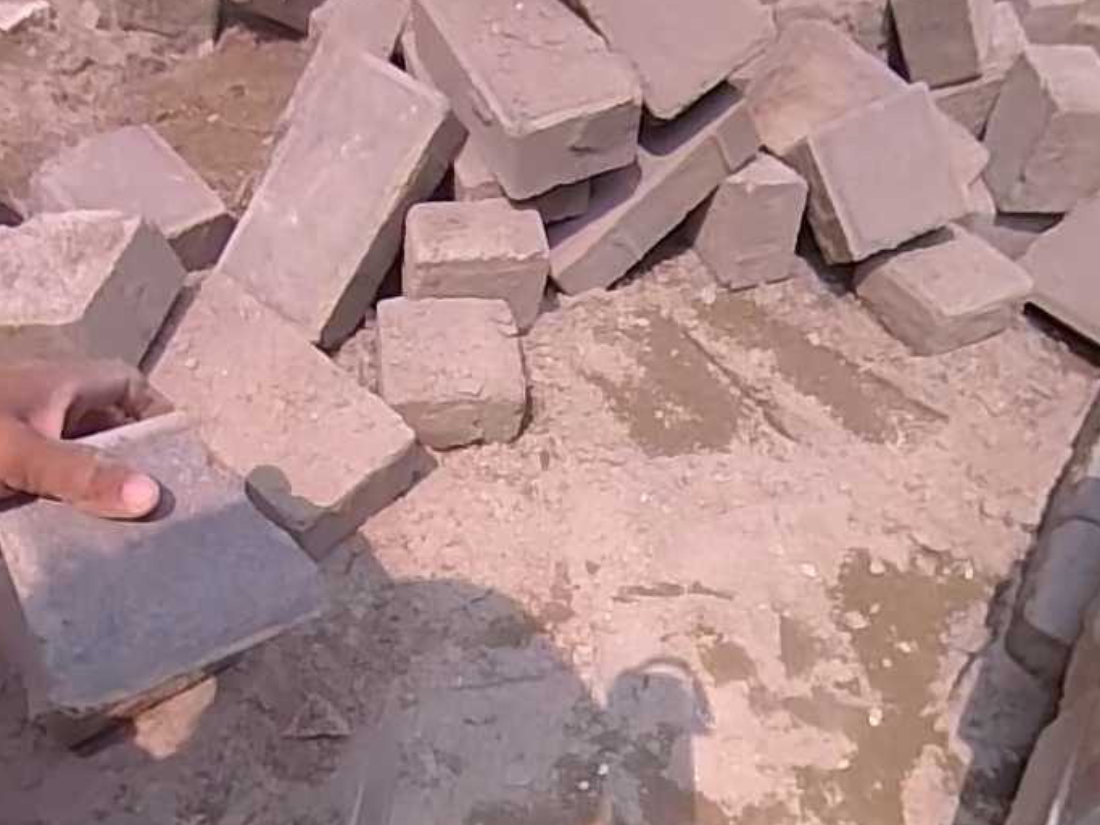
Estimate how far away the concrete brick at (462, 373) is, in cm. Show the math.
Endpoints: (378, 377), (528, 377)
Physical span ≈ 11.6 cm
Apparent span = 528 - 378 = 150 px
Focal length ≈ 920 px
Depth = focal length · physical span / apparent span = 920 · 11.6 / 150 = 71.1 cm
